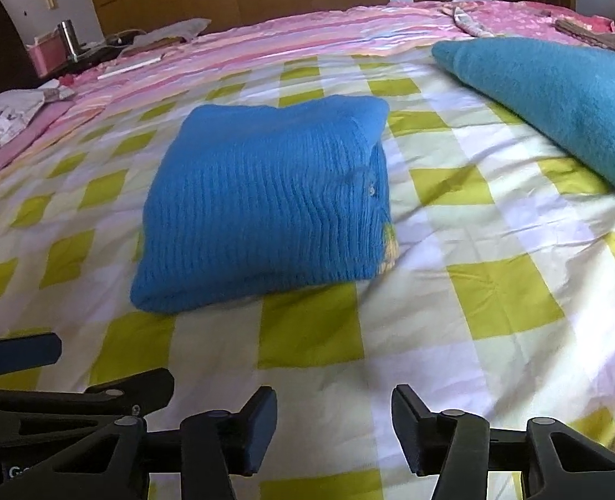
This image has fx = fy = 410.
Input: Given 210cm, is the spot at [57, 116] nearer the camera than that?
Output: yes
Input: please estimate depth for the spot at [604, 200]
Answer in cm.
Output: 25.6cm
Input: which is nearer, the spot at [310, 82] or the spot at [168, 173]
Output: the spot at [168, 173]
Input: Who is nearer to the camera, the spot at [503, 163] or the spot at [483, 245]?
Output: the spot at [483, 245]
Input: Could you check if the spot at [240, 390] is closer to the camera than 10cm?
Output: no
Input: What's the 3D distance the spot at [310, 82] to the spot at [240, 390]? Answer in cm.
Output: 44.3cm
